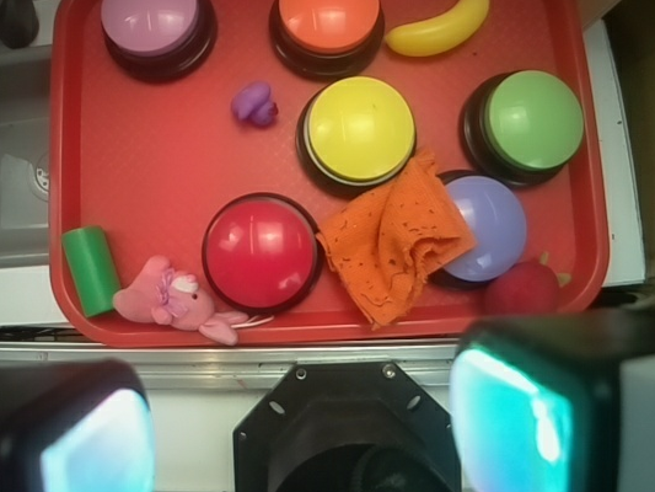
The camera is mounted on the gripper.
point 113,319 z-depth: 0.279 m
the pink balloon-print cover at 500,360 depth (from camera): no pink balloon-print cover visible
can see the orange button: true
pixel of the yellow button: 360,129
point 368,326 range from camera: 0.285 m
